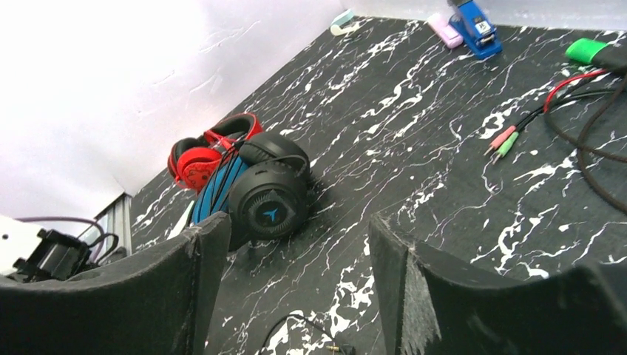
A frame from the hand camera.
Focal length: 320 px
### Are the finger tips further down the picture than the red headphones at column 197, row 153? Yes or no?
yes

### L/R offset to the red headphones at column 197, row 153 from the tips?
left: 0.187 meters

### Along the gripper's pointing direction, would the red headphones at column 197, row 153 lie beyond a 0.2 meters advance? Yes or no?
yes

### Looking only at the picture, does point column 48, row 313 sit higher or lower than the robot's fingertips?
lower

